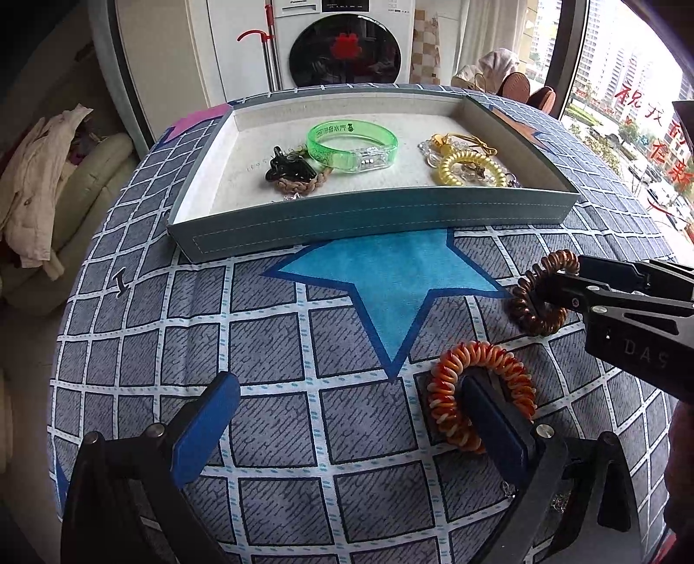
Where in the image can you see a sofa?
(65, 195)

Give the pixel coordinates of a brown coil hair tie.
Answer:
[538,304]

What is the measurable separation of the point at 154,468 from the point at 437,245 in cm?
17.0

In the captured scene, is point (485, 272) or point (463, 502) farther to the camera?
point (485, 272)

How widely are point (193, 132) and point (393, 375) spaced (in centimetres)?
40.3

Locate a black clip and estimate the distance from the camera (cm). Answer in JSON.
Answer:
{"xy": [289, 169], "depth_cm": 17.5}

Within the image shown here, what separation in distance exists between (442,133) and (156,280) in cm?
29.6

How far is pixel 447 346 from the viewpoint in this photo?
0.403ft

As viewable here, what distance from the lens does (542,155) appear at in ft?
0.56

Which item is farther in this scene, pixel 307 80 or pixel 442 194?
pixel 307 80

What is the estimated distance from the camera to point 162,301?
0.14 meters

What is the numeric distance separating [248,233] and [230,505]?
13.9cm

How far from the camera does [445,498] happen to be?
8.5cm

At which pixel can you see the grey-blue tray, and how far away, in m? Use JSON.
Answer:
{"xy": [369, 213], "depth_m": 0.141}

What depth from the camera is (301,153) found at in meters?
0.20

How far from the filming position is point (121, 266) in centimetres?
15.9

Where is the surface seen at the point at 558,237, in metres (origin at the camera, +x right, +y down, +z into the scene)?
(0.167, -0.047, 0.162)

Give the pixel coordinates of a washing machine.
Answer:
(347, 44)

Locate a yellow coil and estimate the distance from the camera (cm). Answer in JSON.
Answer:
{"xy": [471, 169], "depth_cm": 18.9}

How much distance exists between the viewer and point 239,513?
0.08m

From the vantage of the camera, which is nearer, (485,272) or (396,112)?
(485,272)

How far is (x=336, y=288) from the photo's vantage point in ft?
0.46

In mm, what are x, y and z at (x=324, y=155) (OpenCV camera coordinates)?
(-19, -105, 178)
